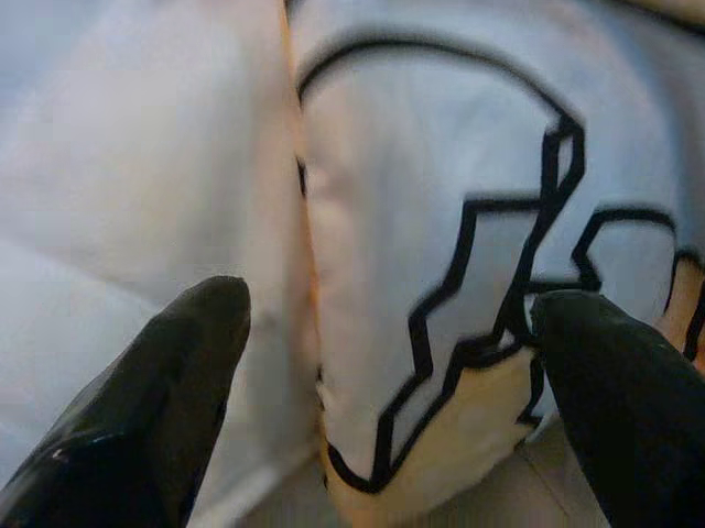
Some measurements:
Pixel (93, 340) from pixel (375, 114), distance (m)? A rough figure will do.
0.09 m
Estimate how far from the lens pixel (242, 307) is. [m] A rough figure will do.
0.10 m
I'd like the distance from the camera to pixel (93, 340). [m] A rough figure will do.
0.11 m
